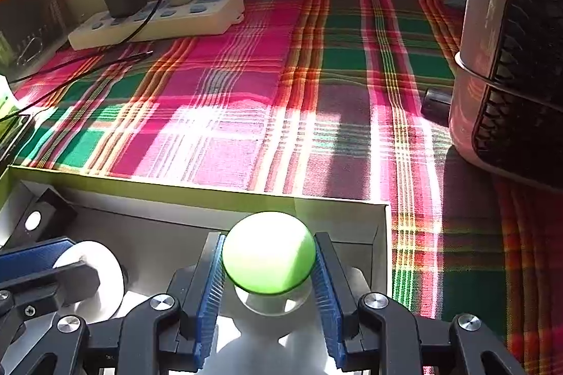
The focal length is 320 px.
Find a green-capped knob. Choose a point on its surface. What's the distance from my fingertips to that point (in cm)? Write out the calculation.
Where the fingertips would meet: pixel (267, 249), depth ~ 12.9 cm
Green-capped knob: pixel (268, 252), depth ~ 10.9 cm
Forward = object depth - fingertip depth = 10.9 - 12.9 = -2.0 cm
Right of the fingertips ~ 0.0 cm
Down from the fingertips ~ -0.5 cm
Total distance = sqrt(forward**2 + right**2 + down**2) = sqrt((-2.0)**2 + 0.0**2 + (-0.5)**2) = 2.1 cm
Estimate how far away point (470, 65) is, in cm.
12.3
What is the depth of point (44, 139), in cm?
24.4
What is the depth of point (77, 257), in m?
0.13
